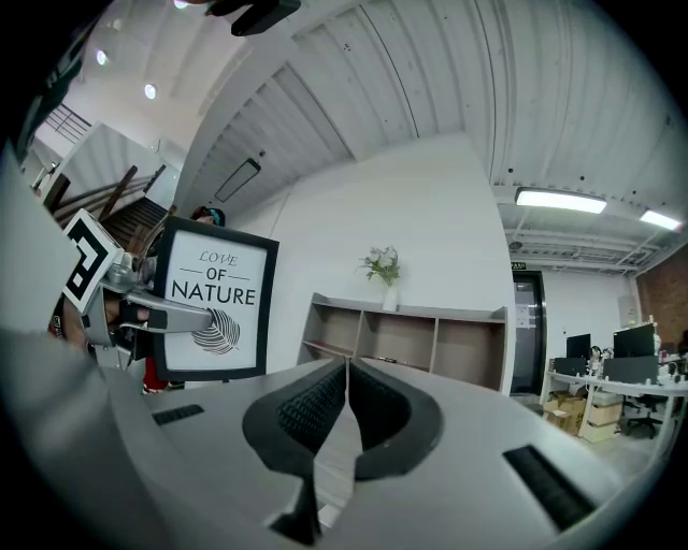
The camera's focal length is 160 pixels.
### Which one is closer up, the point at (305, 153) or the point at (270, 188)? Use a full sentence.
Weighing the point at (305, 153) against the point at (270, 188) for camera distance, the nearer is the point at (305, 153).

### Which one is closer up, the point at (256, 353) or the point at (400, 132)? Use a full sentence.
Weighing the point at (256, 353) against the point at (400, 132) for camera distance, the nearer is the point at (256, 353).

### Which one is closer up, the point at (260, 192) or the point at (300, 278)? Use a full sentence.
Weighing the point at (260, 192) against the point at (300, 278) for camera distance, the nearer is the point at (300, 278).

